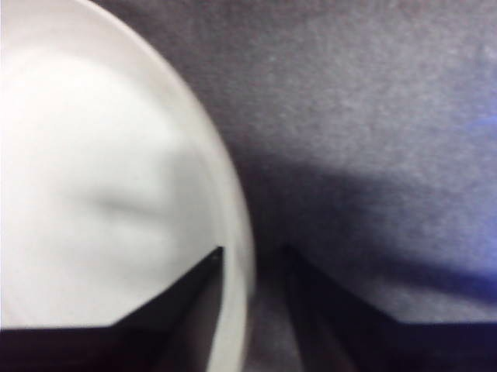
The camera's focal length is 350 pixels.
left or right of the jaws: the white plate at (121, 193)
left
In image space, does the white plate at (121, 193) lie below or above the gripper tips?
above
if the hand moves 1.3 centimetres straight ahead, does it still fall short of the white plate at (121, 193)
yes
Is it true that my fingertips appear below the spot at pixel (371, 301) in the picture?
no
